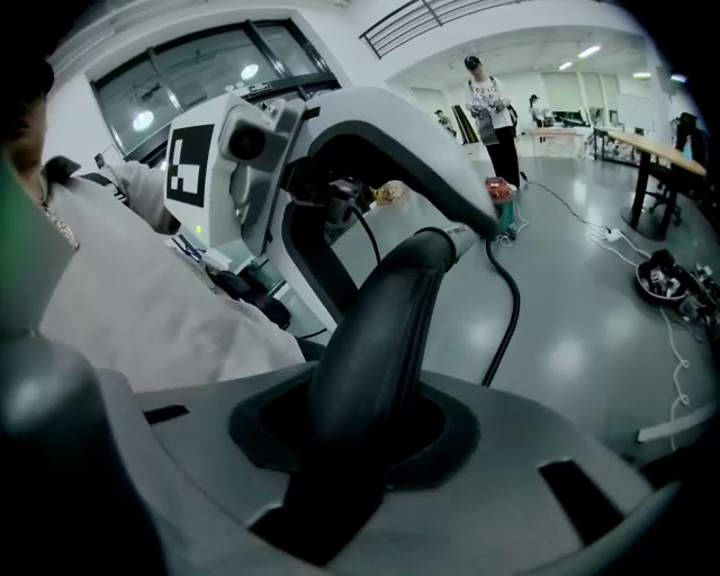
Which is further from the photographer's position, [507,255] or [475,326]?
[507,255]

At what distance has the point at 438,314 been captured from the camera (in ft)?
3.48

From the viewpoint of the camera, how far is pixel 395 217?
245.4 centimetres

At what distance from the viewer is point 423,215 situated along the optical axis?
2.11m

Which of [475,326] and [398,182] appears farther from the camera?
[398,182]

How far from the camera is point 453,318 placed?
3.220 ft

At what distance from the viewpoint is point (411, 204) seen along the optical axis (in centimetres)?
256.2

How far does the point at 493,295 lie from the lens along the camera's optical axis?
934 mm

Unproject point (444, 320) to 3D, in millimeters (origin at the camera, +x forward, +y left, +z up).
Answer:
(1009, -587, -250)

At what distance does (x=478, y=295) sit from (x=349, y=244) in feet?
6.24

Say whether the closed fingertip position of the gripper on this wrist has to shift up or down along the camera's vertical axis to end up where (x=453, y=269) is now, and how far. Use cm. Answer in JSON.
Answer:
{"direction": "up", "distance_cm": 15.0}

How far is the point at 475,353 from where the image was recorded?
772mm

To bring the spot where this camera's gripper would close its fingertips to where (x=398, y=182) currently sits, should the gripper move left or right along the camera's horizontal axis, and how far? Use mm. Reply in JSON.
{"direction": "right", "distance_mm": 882}

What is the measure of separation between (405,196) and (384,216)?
2.527 feet

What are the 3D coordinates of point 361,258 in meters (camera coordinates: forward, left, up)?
(2.076, -0.093, 0.287)

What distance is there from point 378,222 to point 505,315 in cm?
222.4

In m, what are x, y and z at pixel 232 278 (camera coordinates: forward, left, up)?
(1.476, 1.204, 0.029)

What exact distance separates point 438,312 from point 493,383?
1.802 ft

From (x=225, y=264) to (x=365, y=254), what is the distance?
5.082ft

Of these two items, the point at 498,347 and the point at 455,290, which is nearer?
the point at 498,347

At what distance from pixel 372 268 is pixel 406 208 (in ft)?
4.55

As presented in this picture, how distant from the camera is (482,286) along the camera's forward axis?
1024 mm

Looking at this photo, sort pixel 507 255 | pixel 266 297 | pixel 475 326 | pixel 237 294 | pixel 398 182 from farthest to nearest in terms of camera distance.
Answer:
pixel 398 182, pixel 266 297, pixel 237 294, pixel 507 255, pixel 475 326

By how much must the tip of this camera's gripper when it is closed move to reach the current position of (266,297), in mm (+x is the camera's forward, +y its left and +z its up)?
(1723, 1006, -133)

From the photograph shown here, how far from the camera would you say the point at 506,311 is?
32.22 inches

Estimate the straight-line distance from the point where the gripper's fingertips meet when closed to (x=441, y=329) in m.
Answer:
1.07

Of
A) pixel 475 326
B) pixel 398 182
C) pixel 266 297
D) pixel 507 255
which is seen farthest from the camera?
pixel 398 182
